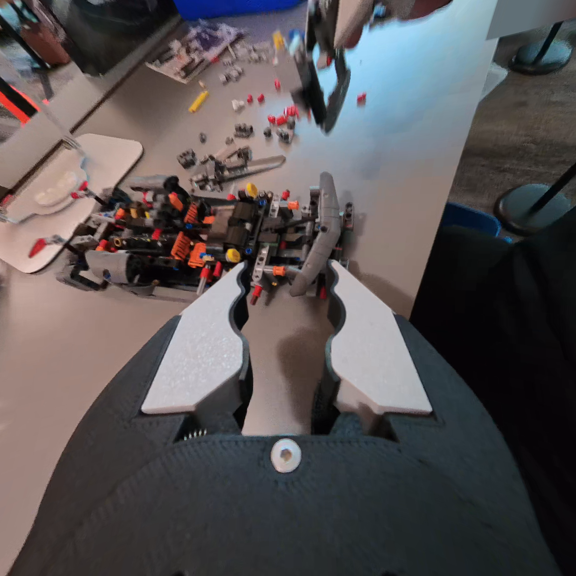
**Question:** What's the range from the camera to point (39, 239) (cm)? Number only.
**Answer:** 29.8

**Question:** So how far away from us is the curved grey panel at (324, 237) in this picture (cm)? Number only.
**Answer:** 17.4

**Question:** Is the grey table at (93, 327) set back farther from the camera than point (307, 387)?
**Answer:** Yes.

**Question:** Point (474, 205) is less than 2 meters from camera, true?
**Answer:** Yes.

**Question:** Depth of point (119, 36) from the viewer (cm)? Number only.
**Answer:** 48.3

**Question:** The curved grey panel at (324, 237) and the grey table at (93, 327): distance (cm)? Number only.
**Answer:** 23.8

